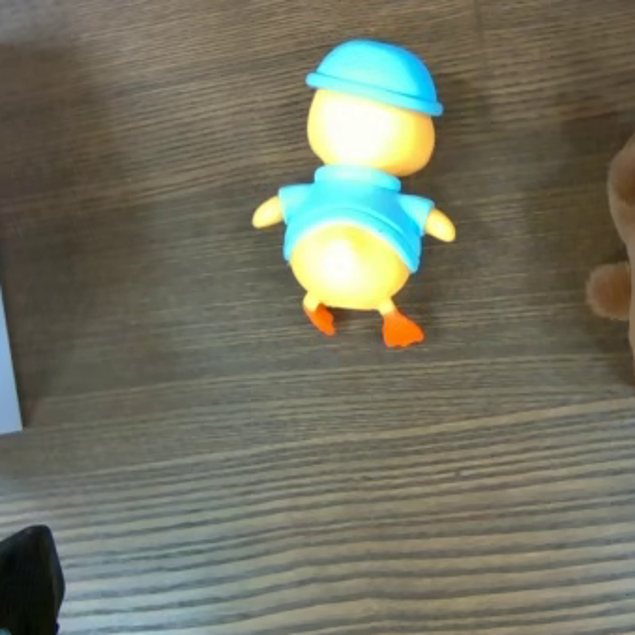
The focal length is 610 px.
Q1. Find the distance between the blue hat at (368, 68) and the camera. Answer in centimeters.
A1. I'd estimate 22.4 centimeters.

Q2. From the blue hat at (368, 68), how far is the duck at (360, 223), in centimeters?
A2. I'd say 5.9 centimeters.

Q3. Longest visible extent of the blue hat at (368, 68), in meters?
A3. Estimated 0.043 meters.

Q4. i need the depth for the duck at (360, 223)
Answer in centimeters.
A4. 21.8 centimeters from the camera.

